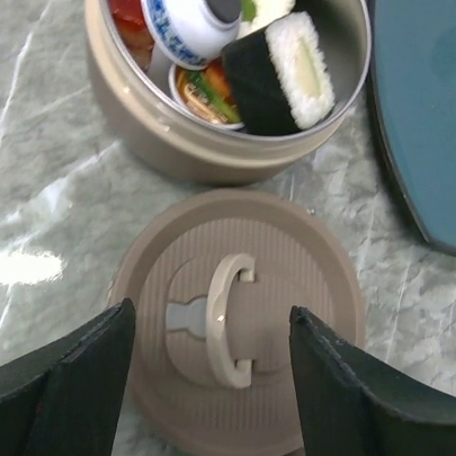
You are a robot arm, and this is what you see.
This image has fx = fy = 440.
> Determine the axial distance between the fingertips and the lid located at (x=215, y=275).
~0.021m
